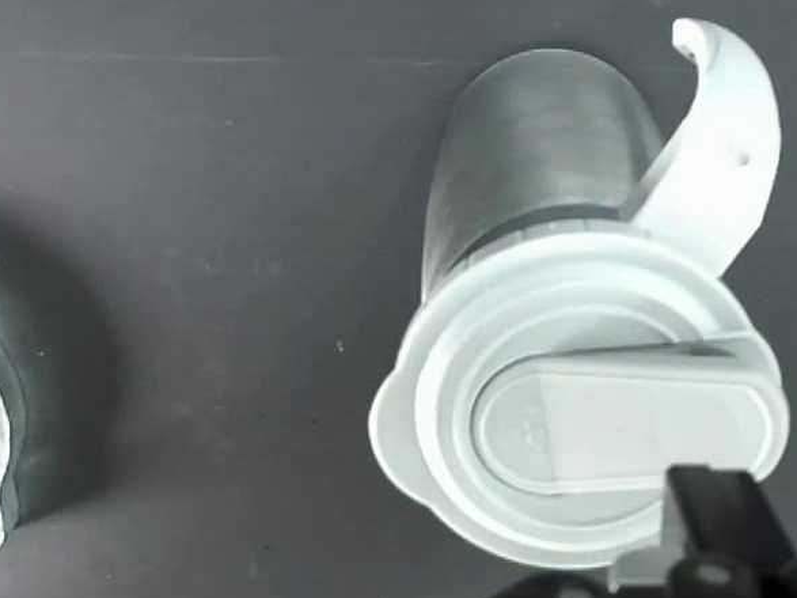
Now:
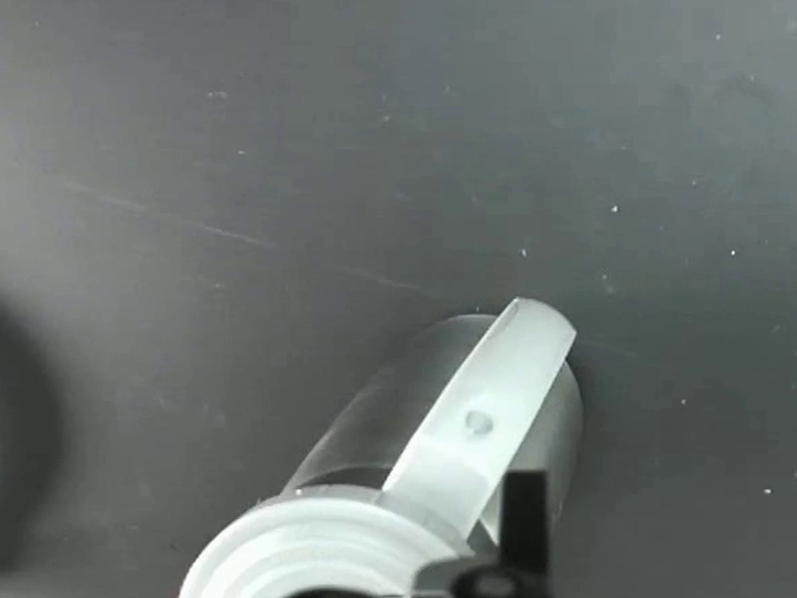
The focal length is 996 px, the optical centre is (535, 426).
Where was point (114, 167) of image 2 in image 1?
[72, 18]
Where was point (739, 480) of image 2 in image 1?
out of view
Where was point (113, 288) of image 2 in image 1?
[116, 159]
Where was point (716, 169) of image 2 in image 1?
out of view
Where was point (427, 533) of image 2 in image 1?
[662, 276]
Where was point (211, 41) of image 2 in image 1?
out of view
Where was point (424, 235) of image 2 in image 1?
out of view
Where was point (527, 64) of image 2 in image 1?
out of view
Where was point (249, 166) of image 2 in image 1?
out of view
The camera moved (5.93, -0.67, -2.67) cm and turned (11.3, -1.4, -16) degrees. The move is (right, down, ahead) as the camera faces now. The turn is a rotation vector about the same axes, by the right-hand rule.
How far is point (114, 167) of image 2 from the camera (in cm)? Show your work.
Match in image 1: (72, 18)
Lens distortion: small
With the camera's turn undone = (72, 18) rotated by (-11.3, 1.4, 16) degrees = (225, 136)
Parallax in x = 225 − 114 = 111 px
Pixels from centre = 225 − 535 = -310 px
Depth = (focal length × move right − pixels from centre × move ahead) / parallax = (996 × 5.93 − (-310) × (-2.67)) / 111 = (5906.28 − 827.7) / 111 = 5078.58 / 111 = 45.8 cm
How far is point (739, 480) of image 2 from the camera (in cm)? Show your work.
Match in image 1: out of view, so can't triangulate
Estimated depth ≈ 47.2 cm
